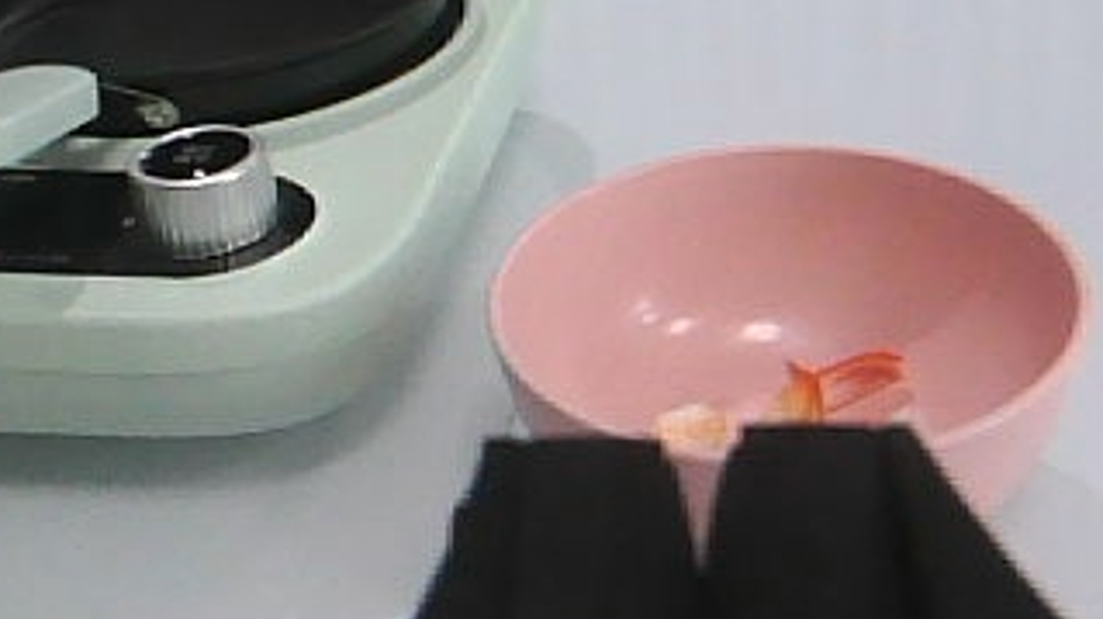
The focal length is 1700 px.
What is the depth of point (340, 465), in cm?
41.9
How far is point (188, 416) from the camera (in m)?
0.391
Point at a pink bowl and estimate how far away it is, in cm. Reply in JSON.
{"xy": [675, 281], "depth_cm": 42.5}
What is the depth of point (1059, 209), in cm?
52.5
